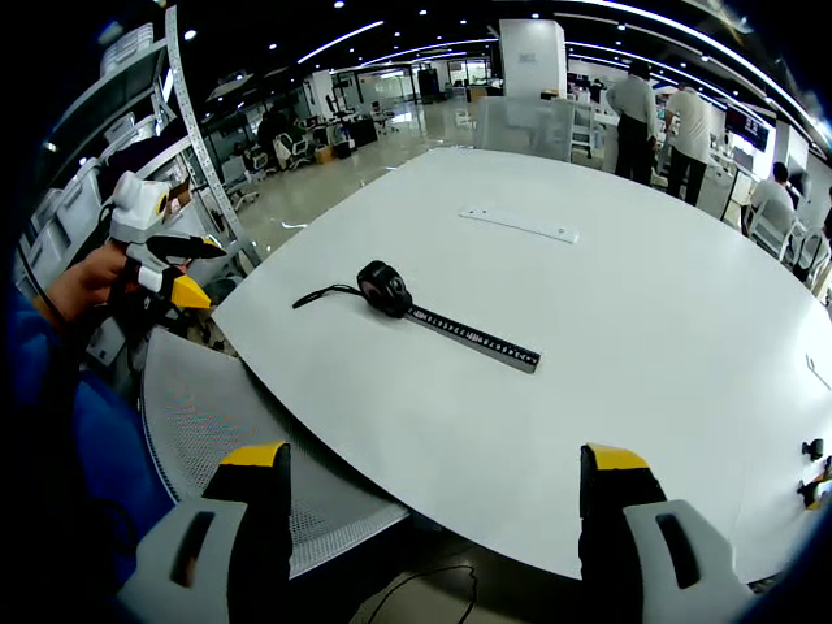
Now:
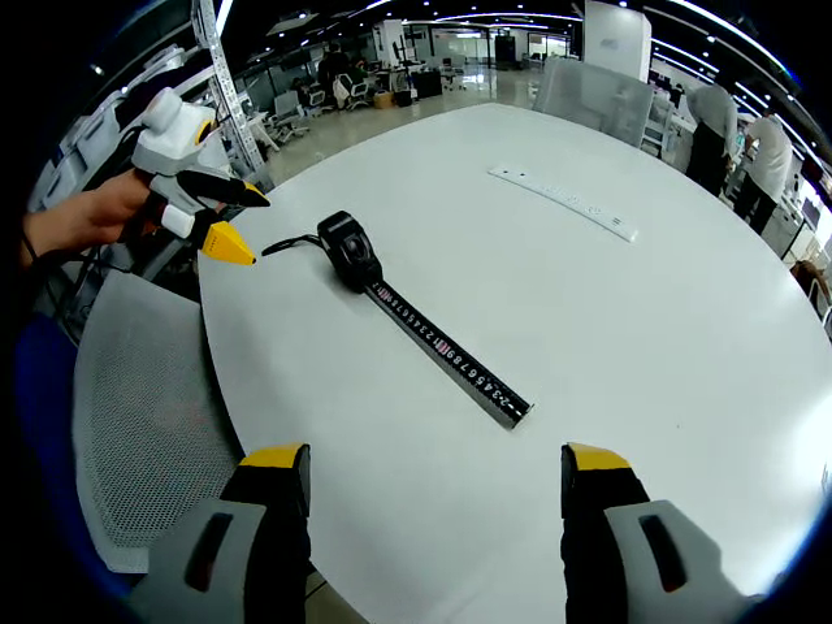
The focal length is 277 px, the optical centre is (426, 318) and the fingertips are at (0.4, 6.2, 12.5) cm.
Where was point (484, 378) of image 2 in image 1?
[506, 347]
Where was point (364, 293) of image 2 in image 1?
[403, 317]
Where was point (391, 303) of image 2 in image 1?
[427, 319]
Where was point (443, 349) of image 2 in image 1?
[474, 337]
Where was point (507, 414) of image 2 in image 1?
[528, 363]
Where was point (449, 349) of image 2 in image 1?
[478, 336]
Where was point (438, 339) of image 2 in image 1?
[469, 333]
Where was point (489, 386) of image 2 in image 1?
[511, 351]
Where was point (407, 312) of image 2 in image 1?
[441, 322]
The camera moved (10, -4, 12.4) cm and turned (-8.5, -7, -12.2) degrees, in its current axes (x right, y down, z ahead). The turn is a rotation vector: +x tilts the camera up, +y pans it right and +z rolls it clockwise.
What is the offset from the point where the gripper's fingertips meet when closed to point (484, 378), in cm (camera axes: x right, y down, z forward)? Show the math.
Same point in image 1: (506, 347)
Lens distortion: small
With the camera's turn undone = (506, 347) rotated by (8.5, 7, 12.2) degrees = (539, 327)
Disparity in x = 539 − 484 = 55 px
Pixels from centre = 539 − 426 = 113 px
Depth = (focal length × move right − pixels from centre × move ahead) ÷ disparity = (277 × 10 − 113 × 12.4) ÷ 55 = (2770 − 1401.2) ÷ 55 = 1368.8 ÷ 55 = 24.9 cm
Right of the camera ≈ 5.3 cm
Down from the camera ≈ 5.6 cm
Offset = (right, down, depth) − fingertips = (5.3, 5.6, 24.9) − (0.4, 6.2, 12.5) = (4.9, -0.6, 12.4) cm
Would closing now pinch that exact spot? no
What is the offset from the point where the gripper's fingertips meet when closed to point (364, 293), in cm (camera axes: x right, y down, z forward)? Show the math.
Same point in image 1: (403, 317)
Lens distortion: small
With the camera's turn undone = (403, 317) rotated by (8.5, 7, 12.2) degrees = (442, 275)
Disparity in x = 442 − 364 = 78 px
Pixels from centre = 442 − 426 = 16 px
Depth = (focal length × move right − pixels from centre × move ahead) ÷ disparity = (277 × 10 − 16 × 12.4) ÷ 78 = (2770 − 198.4) ÷ 78 = 2571.6 ÷ 78 = 33.0 cm
Right of the camera ≈ -7.6 cm
Down from the camera ≈ -3.1 cm
Offset = (right, down, depth) − fingertips = (-7.6, -3.1, 33.0) − (0.4, 6.2, 12.5) = (-8.0, -9.3, 20.5) cm
Would closing now pinch that exact spot? no
